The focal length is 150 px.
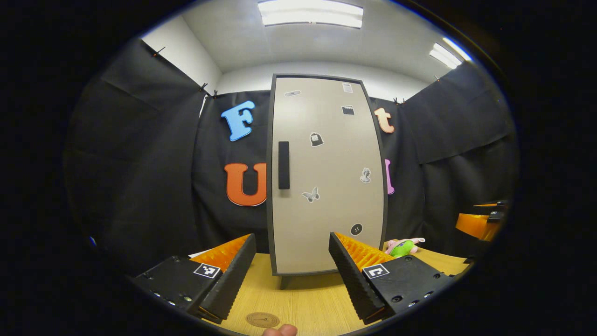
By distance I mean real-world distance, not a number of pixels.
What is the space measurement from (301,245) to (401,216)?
90.7 cm

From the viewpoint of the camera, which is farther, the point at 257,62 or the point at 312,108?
the point at 257,62

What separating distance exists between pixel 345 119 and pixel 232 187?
72.5cm

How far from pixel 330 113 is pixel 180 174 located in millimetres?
905

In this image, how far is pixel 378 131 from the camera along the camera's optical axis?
1.542ft

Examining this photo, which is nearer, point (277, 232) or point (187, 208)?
point (277, 232)

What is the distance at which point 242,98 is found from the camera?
3.503 feet

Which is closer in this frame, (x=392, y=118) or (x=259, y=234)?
(x=259, y=234)

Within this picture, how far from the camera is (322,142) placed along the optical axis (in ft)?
1.48

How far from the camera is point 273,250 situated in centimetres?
37.6

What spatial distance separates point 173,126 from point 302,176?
0.90 metres

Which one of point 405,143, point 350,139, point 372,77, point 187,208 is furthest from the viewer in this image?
point 372,77

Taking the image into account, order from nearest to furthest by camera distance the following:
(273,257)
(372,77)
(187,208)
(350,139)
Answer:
(273,257) → (350,139) → (187,208) → (372,77)

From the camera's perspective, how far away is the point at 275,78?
49.1cm

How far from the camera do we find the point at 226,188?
2.694 feet

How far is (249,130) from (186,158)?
1.601 feet

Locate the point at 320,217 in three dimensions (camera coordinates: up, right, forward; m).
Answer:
(-0.160, 0.068, 0.407)

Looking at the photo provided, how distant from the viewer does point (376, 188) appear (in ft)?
1.42

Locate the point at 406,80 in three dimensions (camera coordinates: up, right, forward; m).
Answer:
(1.620, 1.749, 1.482)

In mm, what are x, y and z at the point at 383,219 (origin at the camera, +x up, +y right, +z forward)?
(-191, 289, 416)

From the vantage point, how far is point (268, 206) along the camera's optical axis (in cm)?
40.0

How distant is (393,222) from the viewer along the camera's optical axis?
855mm

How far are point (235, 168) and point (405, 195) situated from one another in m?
1.21
